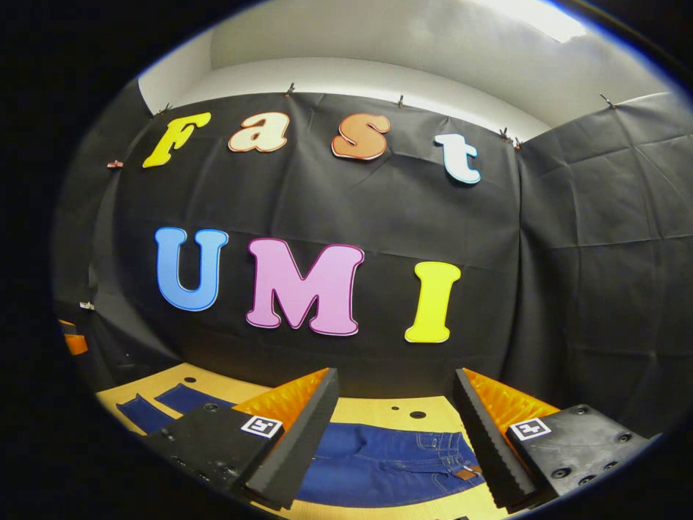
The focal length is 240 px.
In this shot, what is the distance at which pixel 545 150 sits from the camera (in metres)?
0.654

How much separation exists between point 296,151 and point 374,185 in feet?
1.013

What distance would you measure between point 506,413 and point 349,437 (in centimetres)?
51.6

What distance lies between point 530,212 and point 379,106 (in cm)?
82.8

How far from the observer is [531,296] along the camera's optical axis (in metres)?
0.648

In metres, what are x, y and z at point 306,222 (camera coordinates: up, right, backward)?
(0.126, -0.121, -0.684)

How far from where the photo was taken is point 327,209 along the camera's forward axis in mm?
682

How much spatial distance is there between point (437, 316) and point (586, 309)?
514 millimetres

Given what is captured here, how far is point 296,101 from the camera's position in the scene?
796mm

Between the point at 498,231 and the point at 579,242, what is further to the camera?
the point at 498,231

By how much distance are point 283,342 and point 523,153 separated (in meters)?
1.371

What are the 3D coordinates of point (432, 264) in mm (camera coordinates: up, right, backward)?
(-16, 262, -679)

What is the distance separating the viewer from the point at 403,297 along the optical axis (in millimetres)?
676

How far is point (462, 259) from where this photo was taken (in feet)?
2.267

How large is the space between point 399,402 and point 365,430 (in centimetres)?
34.4

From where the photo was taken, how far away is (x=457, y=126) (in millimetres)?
818

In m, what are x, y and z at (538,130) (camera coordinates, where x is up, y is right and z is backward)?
(1.488, 1.734, -1.347)

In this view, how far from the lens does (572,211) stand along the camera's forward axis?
516mm

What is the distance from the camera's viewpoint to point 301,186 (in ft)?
2.282

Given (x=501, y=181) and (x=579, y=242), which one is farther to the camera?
(x=501, y=181)
